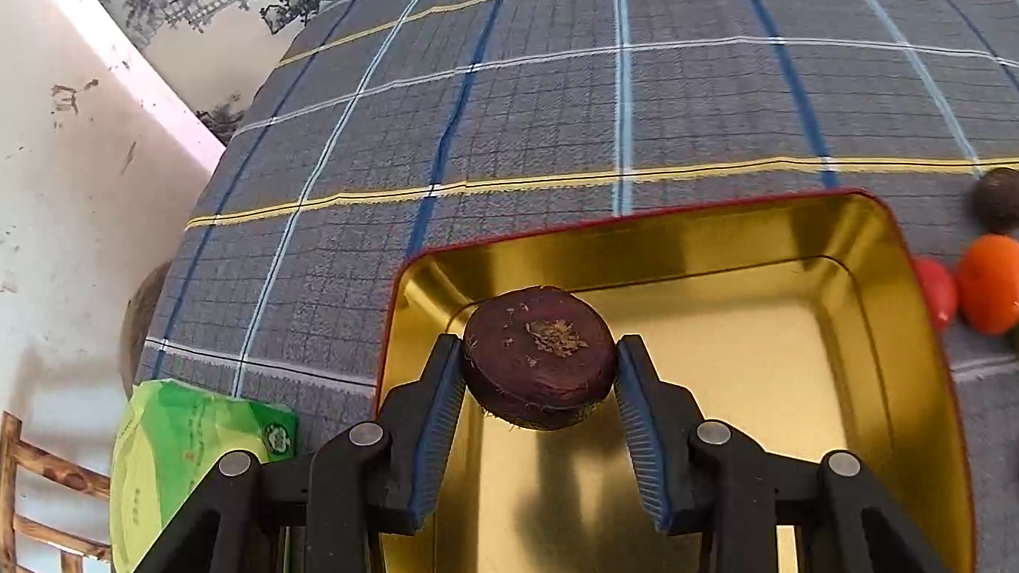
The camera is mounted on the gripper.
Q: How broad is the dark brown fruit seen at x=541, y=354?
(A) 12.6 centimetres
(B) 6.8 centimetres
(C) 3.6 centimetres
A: (C)
